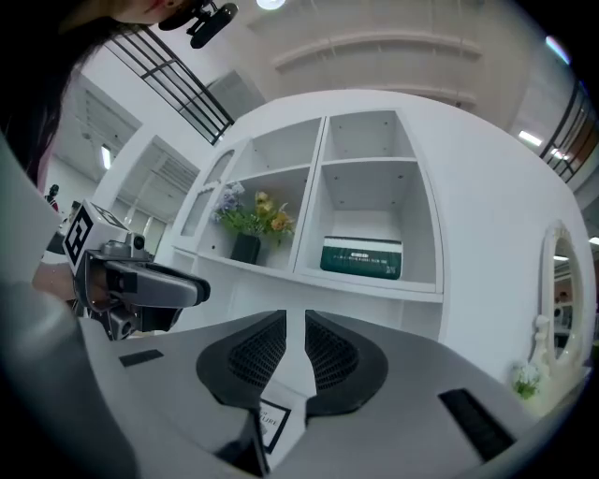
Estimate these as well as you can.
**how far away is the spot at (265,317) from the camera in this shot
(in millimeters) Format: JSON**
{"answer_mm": 96}

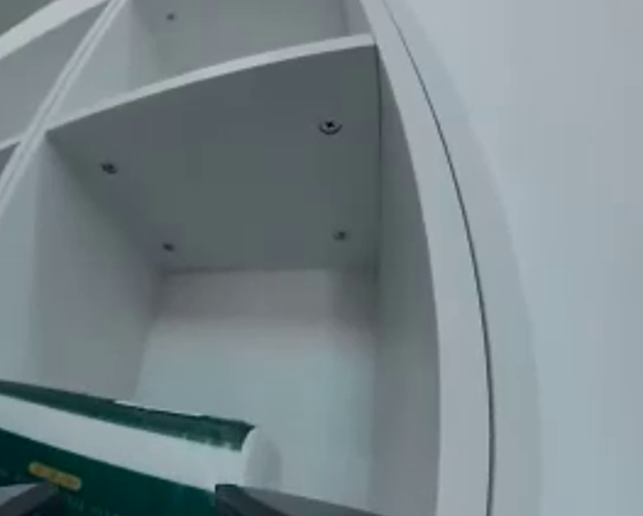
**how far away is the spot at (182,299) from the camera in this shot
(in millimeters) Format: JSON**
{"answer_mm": 420}

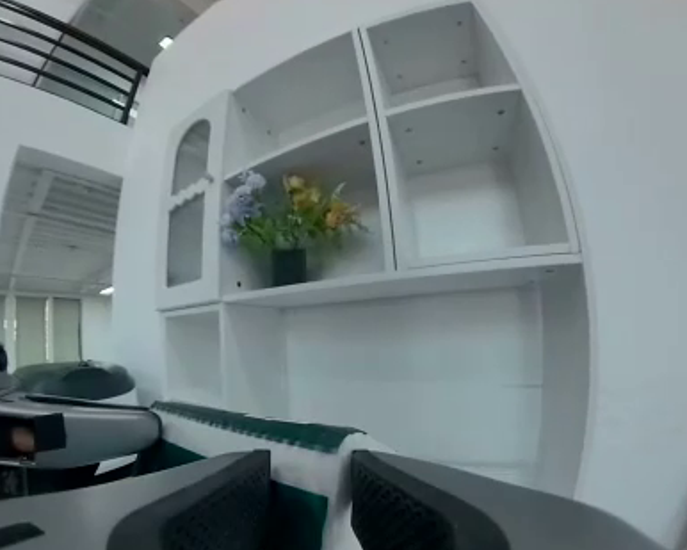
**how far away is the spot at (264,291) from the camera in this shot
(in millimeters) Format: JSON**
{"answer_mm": 571}

